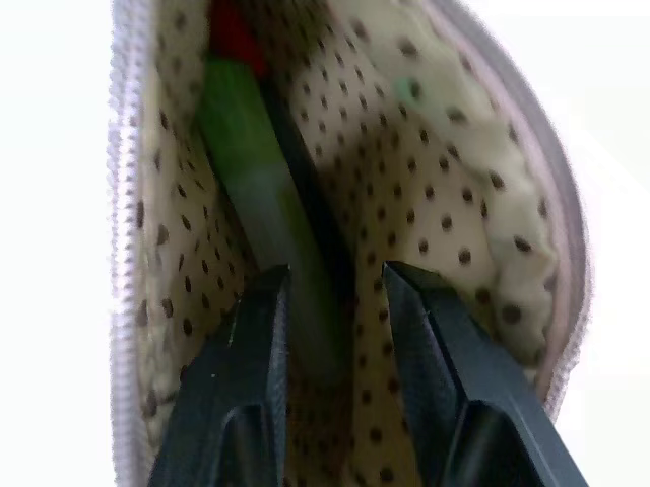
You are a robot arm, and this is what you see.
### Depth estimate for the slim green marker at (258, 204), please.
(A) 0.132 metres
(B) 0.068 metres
A

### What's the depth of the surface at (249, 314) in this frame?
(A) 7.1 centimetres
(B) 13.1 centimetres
A

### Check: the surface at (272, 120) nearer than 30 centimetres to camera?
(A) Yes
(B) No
A

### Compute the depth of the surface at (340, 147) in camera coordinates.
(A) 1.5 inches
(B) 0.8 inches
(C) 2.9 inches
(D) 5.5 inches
D

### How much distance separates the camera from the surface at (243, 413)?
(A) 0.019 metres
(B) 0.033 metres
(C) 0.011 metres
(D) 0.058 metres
D

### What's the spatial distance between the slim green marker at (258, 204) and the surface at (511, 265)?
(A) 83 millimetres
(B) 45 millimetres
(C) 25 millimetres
A

